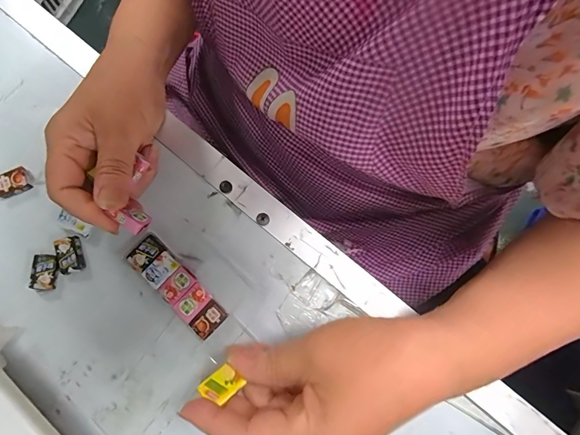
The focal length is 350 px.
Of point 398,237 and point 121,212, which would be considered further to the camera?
point 398,237

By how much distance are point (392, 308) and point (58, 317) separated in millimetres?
247

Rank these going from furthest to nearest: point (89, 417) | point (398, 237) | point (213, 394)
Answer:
point (398, 237) → point (89, 417) → point (213, 394)

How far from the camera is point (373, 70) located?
0.174 meters

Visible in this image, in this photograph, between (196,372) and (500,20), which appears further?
(196,372)

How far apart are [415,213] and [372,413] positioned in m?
0.183

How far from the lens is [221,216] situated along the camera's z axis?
10.80 inches

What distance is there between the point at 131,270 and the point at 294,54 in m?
0.187

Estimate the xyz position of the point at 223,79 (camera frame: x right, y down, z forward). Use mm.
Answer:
(-66, -135, 342)

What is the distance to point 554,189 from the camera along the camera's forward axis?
0.249 m

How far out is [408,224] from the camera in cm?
31.5

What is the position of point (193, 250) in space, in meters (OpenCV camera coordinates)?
(-0.074, 0.026, 0.265)

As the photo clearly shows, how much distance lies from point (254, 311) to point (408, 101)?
0.171m

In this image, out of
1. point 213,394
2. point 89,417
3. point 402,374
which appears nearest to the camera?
point 402,374

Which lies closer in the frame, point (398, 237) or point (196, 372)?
point (196, 372)

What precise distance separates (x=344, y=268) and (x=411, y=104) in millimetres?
133

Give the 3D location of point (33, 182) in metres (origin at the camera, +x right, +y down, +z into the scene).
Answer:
(-0.202, -0.027, 0.261)

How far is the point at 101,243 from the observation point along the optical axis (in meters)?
0.259

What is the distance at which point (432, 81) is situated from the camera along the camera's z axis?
16.9cm

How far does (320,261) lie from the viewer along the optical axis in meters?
0.272

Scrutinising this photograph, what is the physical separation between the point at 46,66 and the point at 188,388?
28.5cm

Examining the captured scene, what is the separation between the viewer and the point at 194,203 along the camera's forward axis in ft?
0.897

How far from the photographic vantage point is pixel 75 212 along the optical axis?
0.209m
